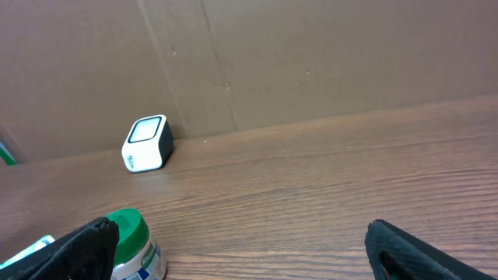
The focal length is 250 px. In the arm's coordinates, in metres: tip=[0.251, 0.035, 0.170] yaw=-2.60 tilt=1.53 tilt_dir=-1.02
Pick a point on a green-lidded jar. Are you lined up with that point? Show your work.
Green-lidded jar: pixel (138, 261)
Going straight down, the gripper lands: below the image
Offset right in the image: about -0.146 m
Offset up in the image: about 0.108 m
Image right, in the arm's axes = (cos(yaw), sin(yaw)) = (cos(-2.60), sin(-2.60)) = (-0.857, -0.516)
Image up, in the arm's axes = (-sin(yaw), cos(yaw)) = (0.516, -0.857)
Move = offset right * image right + offset up * image up = -0.146 * (-0.857, -0.516) + 0.108 * (0.516, -0.857) = (0.181, -0.017) m
New position = tip + move = (0.251, 0.035) + (0.181, -0.017) = (0.432, 0.018) m
Distance to move = sqrt(0.181^2 + (-0.017)^2) = 0.182 m
Lined up (within 0.02 m)? 0.182 >= 0.02, so no
